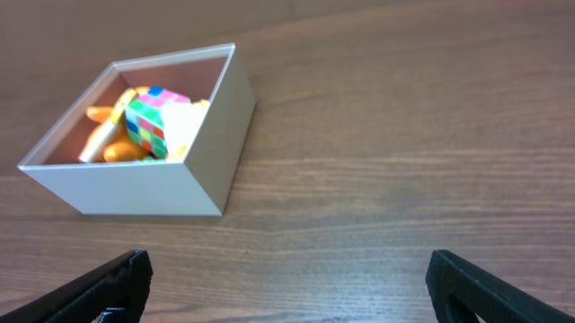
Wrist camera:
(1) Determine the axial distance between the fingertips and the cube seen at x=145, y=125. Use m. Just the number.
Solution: 0.240
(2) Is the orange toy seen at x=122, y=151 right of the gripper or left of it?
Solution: left
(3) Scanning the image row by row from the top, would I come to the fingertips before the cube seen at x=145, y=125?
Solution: no
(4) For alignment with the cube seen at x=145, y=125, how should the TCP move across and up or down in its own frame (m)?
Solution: left: 0.158, down: 0.028
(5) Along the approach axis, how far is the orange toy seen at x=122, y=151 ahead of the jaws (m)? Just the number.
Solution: 0.237
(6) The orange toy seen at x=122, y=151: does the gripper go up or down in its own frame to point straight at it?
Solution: down
